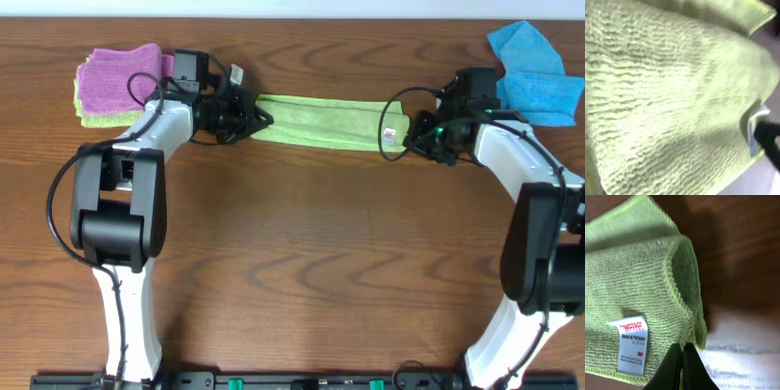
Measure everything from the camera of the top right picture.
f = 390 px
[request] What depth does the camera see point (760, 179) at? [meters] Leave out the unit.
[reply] 0.750
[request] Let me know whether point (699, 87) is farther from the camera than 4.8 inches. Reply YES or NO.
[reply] YES
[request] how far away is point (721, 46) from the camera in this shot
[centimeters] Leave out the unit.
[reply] 23.9
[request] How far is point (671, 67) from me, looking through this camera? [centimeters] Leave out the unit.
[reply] 18.2
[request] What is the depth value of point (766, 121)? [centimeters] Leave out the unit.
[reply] 33.4
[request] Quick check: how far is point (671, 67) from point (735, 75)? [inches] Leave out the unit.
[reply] 3.9
